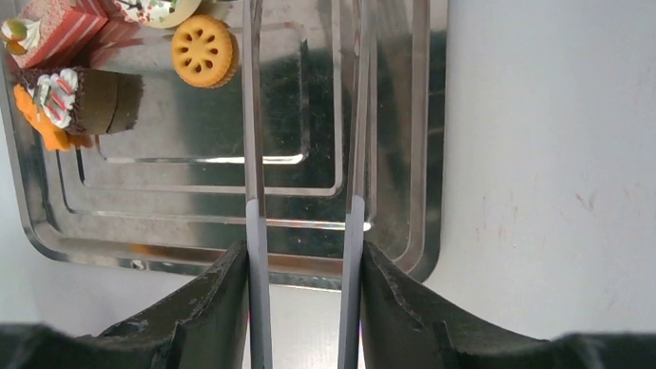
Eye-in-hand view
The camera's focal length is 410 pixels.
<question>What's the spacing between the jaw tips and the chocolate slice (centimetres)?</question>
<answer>~22.9cm</answer>
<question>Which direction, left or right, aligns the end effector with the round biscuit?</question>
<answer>left</answer>
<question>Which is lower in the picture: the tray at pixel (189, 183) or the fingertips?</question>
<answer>the fingertips</answer>
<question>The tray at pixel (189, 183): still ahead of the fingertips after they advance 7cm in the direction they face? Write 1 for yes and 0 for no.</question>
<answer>1</answer>
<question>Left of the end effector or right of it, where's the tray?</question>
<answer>left</answer>
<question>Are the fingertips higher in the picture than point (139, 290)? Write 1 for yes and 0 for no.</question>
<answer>1</answer>
